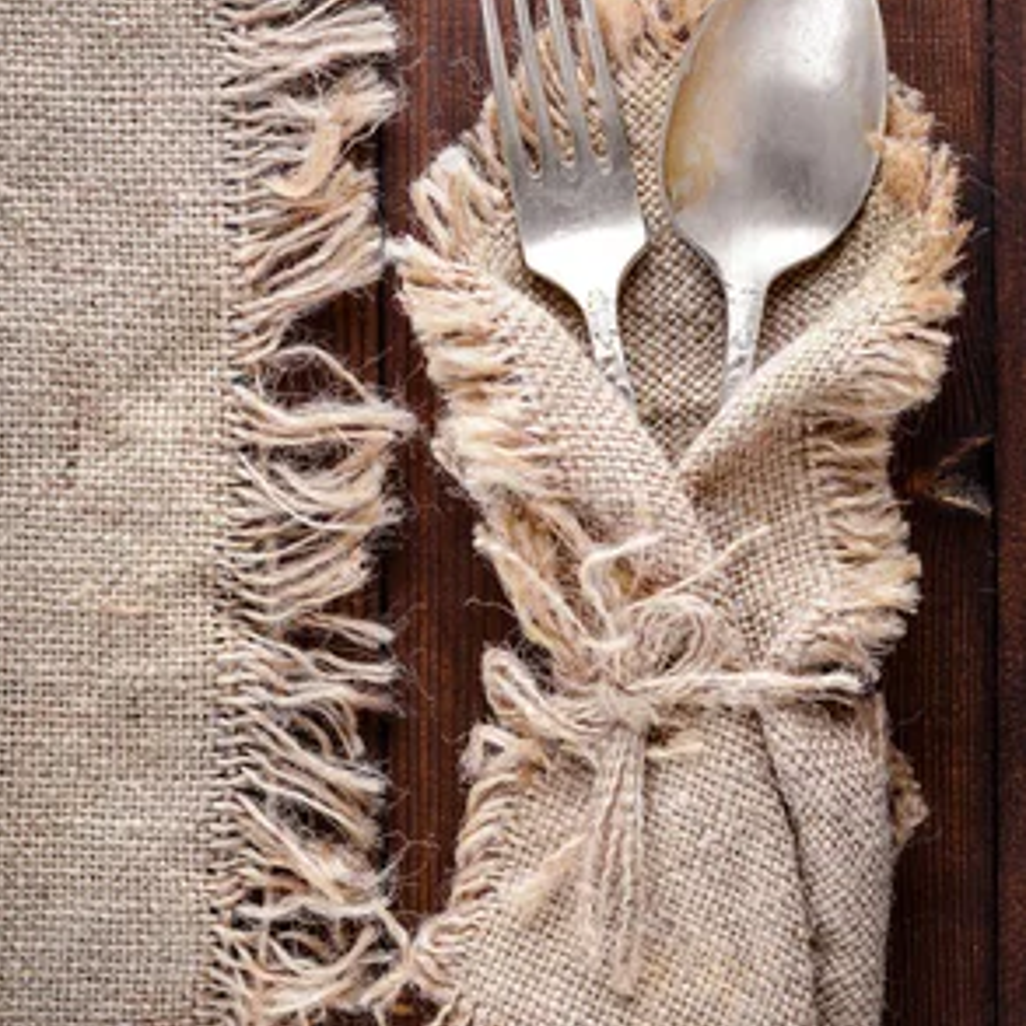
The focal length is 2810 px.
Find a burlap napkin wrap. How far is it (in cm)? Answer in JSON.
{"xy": [674, 698], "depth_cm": 53.2}
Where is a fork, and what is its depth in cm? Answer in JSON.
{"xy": [558, 180], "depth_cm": 55.4}
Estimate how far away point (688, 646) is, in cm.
53.4
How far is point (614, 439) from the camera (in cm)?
53.5
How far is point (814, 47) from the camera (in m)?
0.556
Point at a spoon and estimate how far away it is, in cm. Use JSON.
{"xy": [775, 120], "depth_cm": 55.5}
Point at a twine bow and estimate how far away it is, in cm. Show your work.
Position in the image: (628, 716)
Edges: (593, 961), (649, 544)
Size in pixels = √((649 − 593)² + (961 − 544)²) = 421 px
True size ≈ 8.0 cm
Distance = focal length × true size ÷ size in pixels = 2810 × 8.0 ÷ 421 = 53.4 cm
